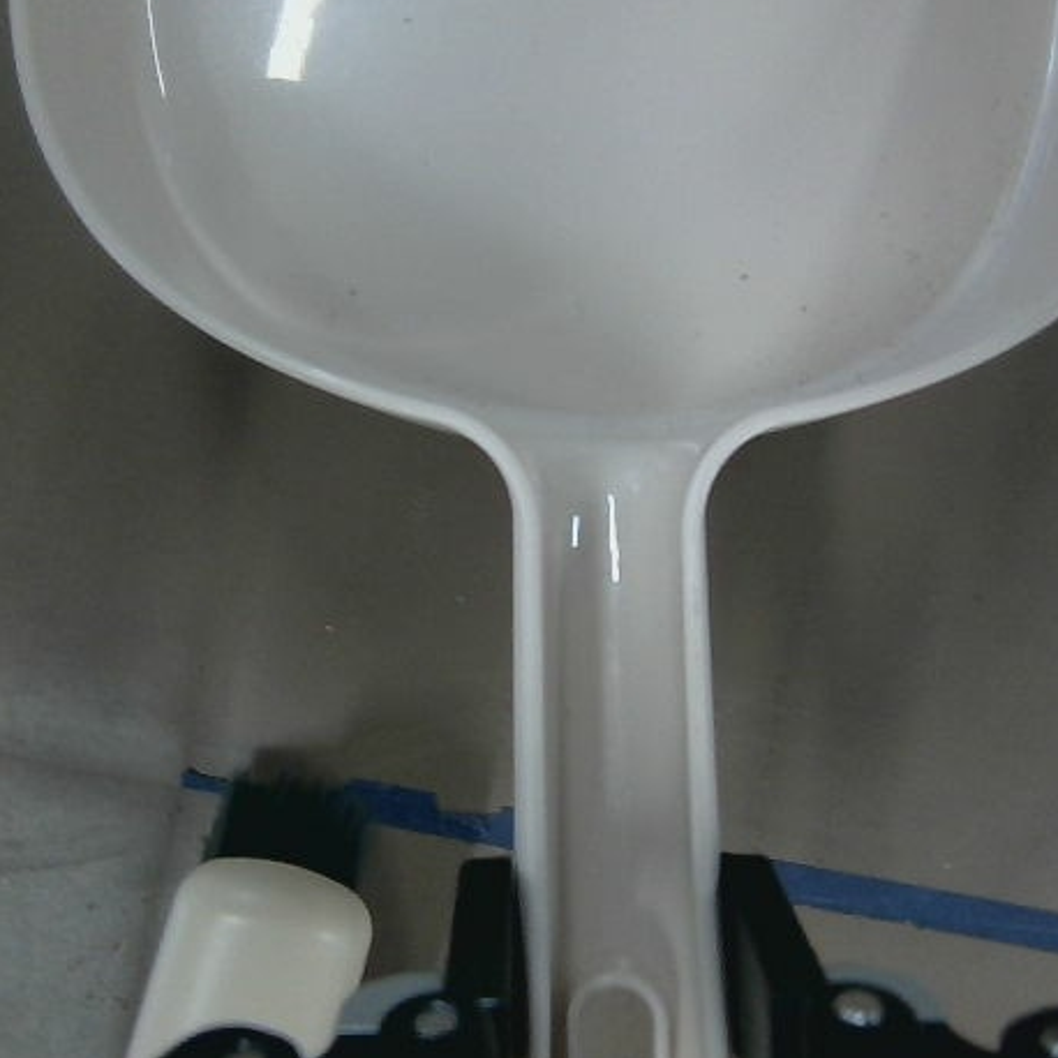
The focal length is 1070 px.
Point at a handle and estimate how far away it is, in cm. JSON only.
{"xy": [613, 731], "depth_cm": 16.2}
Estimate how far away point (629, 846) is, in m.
0.157
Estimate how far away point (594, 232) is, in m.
0.242
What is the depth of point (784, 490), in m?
0.260
